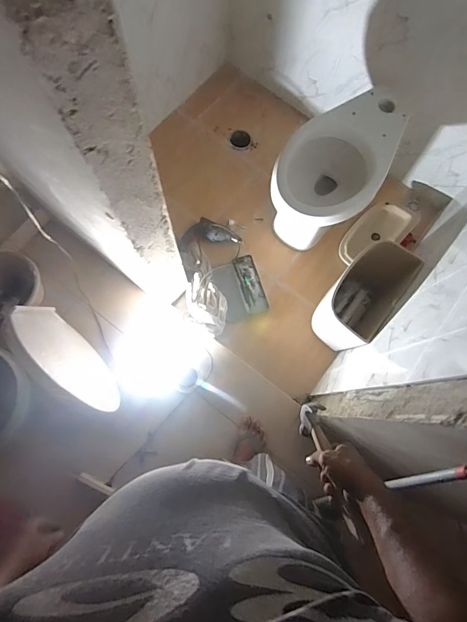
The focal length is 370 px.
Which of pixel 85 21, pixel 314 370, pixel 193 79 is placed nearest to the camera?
pixel 85 21

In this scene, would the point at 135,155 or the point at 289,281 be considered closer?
the point at 135,155

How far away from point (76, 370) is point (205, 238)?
29.20 inches

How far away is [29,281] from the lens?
54.67 inches

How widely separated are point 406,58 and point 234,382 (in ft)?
4.57

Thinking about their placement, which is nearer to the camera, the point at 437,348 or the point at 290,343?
the point at 437,348

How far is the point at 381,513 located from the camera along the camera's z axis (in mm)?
504

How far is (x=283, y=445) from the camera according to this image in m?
1.32

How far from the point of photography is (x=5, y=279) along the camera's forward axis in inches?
52.77

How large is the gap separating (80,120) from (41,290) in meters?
1.02

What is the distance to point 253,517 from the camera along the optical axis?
32.5cm

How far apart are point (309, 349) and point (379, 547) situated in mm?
1082

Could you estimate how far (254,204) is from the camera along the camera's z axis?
168.6 centimetres

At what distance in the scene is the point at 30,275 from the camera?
4.536 ft

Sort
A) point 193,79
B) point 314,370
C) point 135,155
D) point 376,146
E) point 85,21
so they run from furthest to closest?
point 193,79 → point 314,370 → point 376,146 → point 135,155 → point 85,21

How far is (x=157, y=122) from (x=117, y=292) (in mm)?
854

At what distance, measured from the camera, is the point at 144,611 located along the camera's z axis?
0.22 m

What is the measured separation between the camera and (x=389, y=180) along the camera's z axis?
1.69 m

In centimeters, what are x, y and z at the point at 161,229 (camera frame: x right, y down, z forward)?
(-19.8, -22.5, 101.8)

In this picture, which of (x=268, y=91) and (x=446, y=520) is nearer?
(x=446, y=520)

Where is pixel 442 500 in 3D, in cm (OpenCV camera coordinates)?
(80.5, 73.0, 141.5)

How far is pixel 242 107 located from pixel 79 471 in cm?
174.3

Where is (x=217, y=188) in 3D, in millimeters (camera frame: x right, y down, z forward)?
(-74, -577, 1733)
